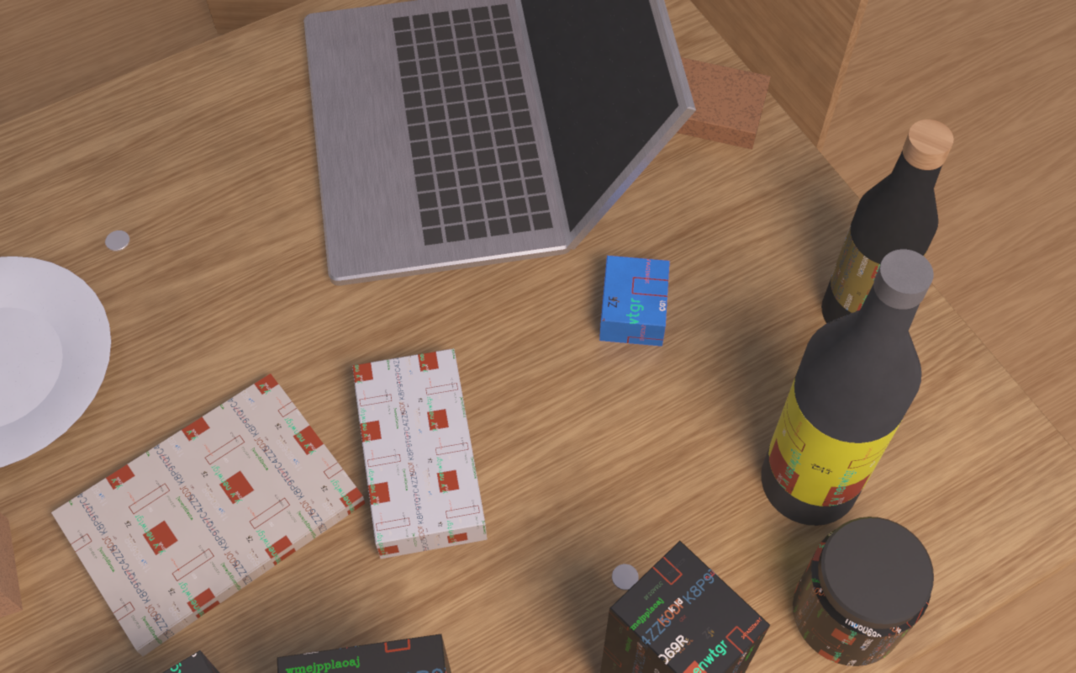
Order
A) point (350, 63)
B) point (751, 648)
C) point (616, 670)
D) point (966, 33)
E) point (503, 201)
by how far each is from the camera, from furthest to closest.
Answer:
point (966, 33), point (350, 63), point (503, 201), point (616, 670), point (751, 648)

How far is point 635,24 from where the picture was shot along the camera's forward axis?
1.011 metres

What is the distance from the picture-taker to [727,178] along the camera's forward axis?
1120 millimetres

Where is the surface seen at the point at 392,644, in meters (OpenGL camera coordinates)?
(-0.085, -0.180, -0.732)

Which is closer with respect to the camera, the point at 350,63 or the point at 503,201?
the point at 503,201

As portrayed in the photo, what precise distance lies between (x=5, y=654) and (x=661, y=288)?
22.37 inches

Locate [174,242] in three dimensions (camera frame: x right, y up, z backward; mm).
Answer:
(-315, 81, -1089)

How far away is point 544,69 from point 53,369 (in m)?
0.497

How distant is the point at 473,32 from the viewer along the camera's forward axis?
3.907 feet

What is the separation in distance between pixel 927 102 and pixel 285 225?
129.5 centimetres

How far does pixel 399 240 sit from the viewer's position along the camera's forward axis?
1.075 metres

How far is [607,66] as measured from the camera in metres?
1.042

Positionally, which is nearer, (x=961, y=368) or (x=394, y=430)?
(x=394, y=430)

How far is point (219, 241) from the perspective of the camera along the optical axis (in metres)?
1.090

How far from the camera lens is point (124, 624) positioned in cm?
90.7

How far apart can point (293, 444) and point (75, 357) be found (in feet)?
0.670

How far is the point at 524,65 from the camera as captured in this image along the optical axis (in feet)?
3.840
